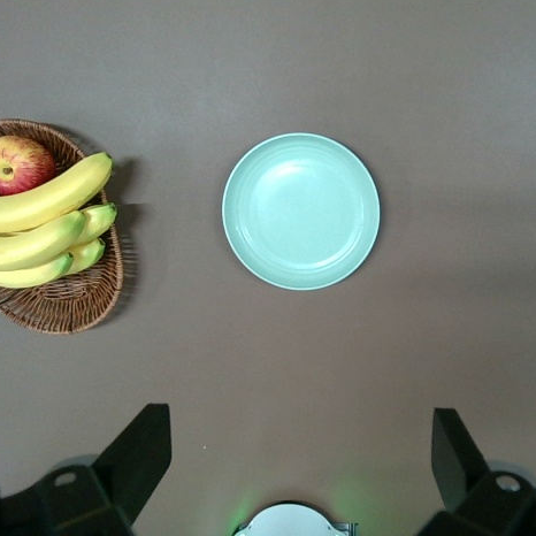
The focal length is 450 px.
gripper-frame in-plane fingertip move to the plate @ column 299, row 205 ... left by 3.0 cm, then up by 10.3 cm
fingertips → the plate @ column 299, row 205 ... 43.9 cm
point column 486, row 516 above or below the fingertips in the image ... below
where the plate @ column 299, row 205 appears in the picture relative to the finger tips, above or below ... above
